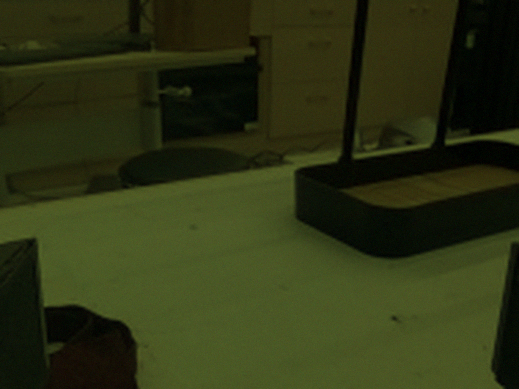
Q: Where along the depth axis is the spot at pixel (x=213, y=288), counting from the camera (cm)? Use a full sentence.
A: The distance between the camera and the spot at pixel (x=213, y=288) comes out to 29.7 centimeters.
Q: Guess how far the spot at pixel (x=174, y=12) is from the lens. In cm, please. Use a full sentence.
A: Measured from the camera, the spot at pixel (x=174, y=12) is 169.5 centimeters away.
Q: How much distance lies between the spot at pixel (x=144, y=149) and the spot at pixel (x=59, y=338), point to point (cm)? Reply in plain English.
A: Straight-line distance, the spot at pixel (x=144, y=149) to the spot at pixel (x=59, y=338): 193.1 centimeters.
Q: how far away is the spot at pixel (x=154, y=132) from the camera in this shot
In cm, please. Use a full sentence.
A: The distance between the camera and the spot at pixel (x=154, y=132) comes out to 208.7 centimeters.
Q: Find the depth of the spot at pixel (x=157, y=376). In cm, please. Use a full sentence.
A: The spot at pixel (x=157, y=376) has a depth from the camera of 22.3 centimeters.
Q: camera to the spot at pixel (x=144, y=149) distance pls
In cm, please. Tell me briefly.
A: The spot at pixel (x=144, y=149) sits 212.8 centimeters from the camera.
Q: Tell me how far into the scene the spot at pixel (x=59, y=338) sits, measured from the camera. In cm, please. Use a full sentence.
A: In camera coordinates, the spot at pixel (x=59, y=338) has a depth of 23.8 centimeters.
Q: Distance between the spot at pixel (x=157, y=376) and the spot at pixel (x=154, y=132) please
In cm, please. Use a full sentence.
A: From the spot at pixel (x=157, y=376) to the spot at pixel (x=154, y=132) it is 191.3 centimeters.
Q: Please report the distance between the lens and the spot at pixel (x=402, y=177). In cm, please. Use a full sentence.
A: Measured from the camera, the spot at pixel (x=402, y=177) is 45.6 centimeters away.
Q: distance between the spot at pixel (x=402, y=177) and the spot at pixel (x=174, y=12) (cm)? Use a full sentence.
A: As the crow flies, the spot at pixel (x=402, y=177) to the spot at pixel (x=174, y=12) is 137.8 centimeters.
